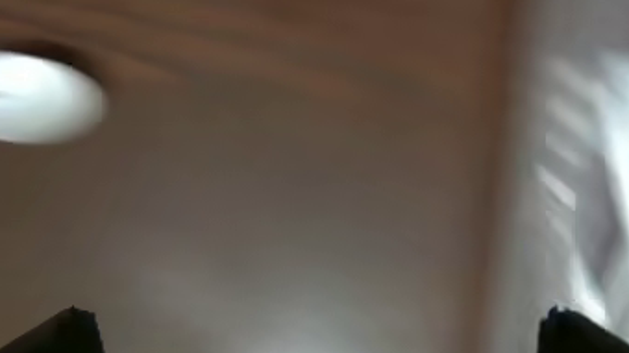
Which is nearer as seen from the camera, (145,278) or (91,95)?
(91,95)

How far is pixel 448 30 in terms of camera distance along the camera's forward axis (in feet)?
0.871

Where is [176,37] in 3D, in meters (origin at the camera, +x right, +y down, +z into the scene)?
(-0.061, -0.061, 0.260)

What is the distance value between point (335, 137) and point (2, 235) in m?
0.157

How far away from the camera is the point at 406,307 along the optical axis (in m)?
0.289

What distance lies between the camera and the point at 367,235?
281 millimetres

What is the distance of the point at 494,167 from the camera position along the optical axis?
278 millimetres

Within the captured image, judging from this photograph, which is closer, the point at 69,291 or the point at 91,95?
the point at 91,95

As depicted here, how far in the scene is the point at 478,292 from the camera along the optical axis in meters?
0.289

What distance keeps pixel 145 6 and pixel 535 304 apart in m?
0.227

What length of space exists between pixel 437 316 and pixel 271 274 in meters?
0.082

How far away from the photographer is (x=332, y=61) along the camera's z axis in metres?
0.266

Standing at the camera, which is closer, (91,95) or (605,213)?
(91,95)

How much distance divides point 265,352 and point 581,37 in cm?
20.6

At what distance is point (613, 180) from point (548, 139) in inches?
1.47

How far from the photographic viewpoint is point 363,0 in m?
0.261

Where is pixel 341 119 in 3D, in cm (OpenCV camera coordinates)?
(1.2, -2.6, 27.1)

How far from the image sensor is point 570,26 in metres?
0.267

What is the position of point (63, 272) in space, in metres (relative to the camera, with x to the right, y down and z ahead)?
(-0.114, 0.044, 0.277)

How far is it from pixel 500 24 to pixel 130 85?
168 millimetres

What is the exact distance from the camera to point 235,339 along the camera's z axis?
0.943 ft
